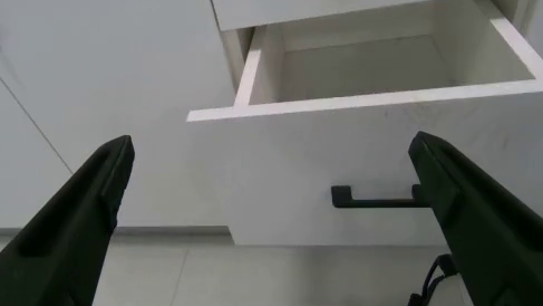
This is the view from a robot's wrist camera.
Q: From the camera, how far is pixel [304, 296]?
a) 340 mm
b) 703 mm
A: b
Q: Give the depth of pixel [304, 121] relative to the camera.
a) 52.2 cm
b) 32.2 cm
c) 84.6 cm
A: b
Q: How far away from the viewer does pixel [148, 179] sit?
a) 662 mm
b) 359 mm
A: a
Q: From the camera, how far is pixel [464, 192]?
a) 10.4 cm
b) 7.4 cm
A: a
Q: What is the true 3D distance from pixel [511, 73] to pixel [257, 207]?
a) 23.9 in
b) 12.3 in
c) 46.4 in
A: b
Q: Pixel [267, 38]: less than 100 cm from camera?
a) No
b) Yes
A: b
